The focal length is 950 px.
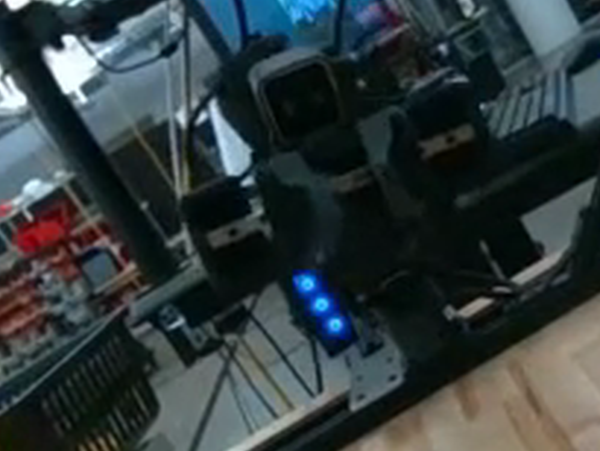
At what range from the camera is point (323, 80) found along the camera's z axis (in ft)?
1.922

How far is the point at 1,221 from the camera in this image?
4811 millimetres

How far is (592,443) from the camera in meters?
0.525

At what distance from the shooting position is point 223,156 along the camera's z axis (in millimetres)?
635

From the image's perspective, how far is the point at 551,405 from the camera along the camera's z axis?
60.6 cm

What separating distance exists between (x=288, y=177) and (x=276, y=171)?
1.0cm

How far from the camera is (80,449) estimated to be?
413 millimetres

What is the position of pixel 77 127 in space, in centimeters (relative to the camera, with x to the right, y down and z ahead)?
(-26.1, -11.4, 121.7)

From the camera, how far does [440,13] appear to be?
452.6cm

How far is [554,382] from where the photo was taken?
0.642 metres

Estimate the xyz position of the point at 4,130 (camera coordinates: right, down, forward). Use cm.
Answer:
(-136.7, -42.9, 481.0)

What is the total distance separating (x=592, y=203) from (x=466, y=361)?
0.166 m

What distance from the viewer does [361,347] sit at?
857mm

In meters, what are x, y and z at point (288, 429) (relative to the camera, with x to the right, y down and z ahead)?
(-0.009, 0.184, 0.853)
